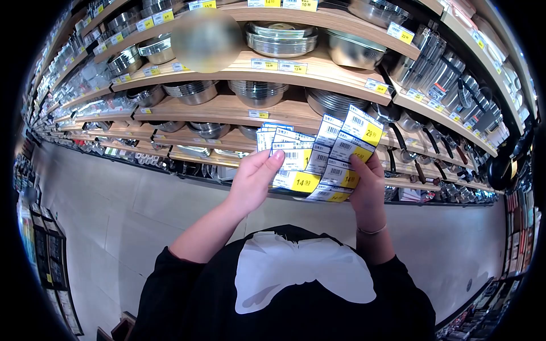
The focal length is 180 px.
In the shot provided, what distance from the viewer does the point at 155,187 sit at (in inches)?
50.41

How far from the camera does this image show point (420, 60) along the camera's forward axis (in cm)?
34.7

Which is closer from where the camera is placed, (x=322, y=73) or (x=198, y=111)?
(x=322, y=73)

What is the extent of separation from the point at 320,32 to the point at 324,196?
21.11 inches

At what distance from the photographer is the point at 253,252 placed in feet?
0.701

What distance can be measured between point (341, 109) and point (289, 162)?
1.582 feet

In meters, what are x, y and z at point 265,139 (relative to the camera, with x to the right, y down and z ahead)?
(-0.019, -0.038, 0.234)

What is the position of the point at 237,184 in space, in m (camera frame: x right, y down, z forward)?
(-0.053, 0.021, 0.214)

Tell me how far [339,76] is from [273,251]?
0.494 meters

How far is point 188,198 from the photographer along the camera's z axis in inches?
47.58

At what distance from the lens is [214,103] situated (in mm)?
725

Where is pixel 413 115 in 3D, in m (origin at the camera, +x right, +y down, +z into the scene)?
(0.715, -0.280, 0.700)

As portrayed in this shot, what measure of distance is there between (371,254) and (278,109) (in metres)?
0.623

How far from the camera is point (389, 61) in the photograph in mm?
476

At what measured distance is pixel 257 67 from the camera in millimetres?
456

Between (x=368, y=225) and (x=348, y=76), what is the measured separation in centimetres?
44.1

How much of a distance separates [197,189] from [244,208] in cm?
118.6

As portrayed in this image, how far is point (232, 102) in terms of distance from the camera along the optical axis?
718mm

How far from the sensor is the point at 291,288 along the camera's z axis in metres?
0.168
